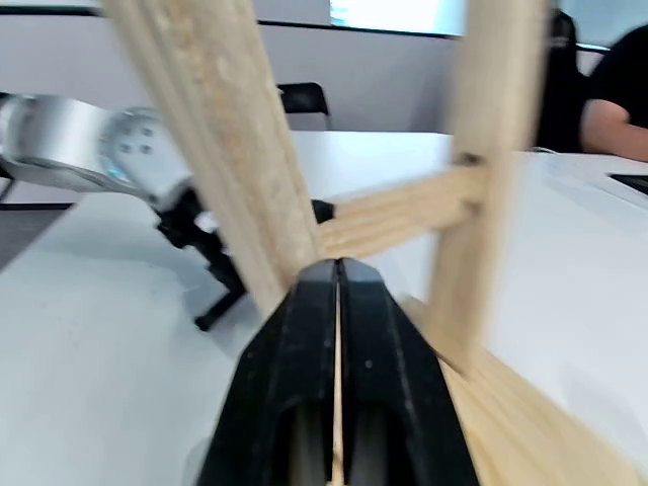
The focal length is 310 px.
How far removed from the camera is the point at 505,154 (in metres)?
0.151

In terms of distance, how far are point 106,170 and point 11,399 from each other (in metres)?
0.155

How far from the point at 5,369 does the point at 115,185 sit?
5.62 inches

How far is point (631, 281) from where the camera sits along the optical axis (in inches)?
12.37

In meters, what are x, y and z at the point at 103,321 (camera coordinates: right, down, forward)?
(-0.174, 0.049, 0.240)

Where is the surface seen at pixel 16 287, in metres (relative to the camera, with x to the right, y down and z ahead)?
(-0.271, 0.024, 0.264)

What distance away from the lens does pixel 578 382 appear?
0.697ft

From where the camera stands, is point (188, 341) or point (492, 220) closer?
point (492, 220)

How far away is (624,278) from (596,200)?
24.1 centimetres

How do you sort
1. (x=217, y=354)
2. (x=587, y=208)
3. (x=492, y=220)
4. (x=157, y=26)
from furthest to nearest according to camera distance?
(x=587, y=208) > (x=217, y=354) > (x=492, y=220) > (x=157, y=26)

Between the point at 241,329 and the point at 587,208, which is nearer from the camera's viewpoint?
the point at 241,329

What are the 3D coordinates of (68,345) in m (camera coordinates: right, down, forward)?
(-0.187, 0.062, 0.220)

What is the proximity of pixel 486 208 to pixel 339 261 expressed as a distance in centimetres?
11.1

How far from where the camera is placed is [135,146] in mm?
206

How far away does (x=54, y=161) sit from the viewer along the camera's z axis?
201 millimetres

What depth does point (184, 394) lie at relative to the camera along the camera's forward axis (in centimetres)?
19.5

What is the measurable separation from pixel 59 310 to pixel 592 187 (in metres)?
0.760

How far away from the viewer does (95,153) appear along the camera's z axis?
0.686 feet

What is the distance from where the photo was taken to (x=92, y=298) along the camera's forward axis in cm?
25.9

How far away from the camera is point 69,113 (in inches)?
8.09

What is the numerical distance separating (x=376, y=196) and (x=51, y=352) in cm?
24.7

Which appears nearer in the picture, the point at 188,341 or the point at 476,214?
the point at 476,214

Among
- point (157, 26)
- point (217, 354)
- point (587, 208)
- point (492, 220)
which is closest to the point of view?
point (157, 26)
